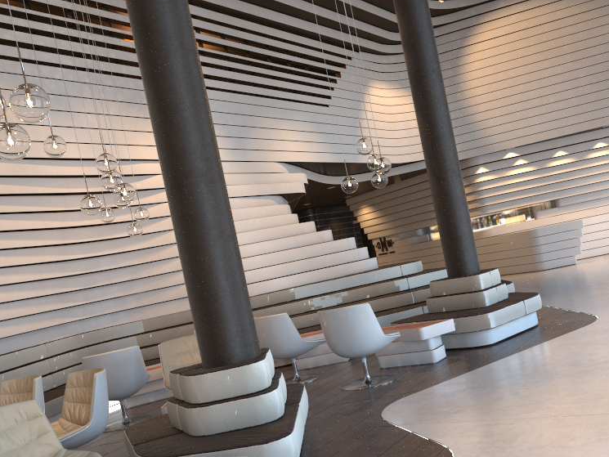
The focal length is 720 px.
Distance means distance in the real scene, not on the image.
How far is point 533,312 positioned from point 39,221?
18.2ft

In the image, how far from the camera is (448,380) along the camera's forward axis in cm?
600

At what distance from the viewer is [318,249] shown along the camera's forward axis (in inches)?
408

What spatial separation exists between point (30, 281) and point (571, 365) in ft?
19.0

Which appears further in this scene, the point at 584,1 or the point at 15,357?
the point at 584,1

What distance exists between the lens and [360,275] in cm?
996

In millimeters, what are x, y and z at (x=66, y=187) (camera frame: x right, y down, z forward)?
(-2678, -455, 8178)

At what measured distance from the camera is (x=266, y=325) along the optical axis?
7360mm

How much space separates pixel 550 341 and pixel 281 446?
4.02 metres

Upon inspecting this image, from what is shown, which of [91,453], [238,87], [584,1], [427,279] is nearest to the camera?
[91,453]

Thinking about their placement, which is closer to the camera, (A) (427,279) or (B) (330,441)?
(B) (330,441)

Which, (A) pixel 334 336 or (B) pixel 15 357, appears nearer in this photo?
(A) pixel 334 336

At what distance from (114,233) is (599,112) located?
10622 mm

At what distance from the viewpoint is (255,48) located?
11.9 meters

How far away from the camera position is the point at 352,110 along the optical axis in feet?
47.0

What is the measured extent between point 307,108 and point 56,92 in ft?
18.0

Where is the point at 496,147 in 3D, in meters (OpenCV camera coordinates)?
(4.12, -1.72, 15.66)

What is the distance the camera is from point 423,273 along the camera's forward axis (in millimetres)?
10033

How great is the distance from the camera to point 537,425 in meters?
4.19

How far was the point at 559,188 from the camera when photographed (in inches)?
638

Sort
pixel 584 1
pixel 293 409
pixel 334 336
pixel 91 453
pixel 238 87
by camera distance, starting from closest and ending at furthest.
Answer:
pixel 91 453 → pixel 293 409 → pixel 334 336 → pixel 238 87 → pixel 584 1

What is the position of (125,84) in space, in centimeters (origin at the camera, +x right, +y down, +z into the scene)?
(-222, -178, 913)

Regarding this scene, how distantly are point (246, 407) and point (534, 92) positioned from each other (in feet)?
42.7
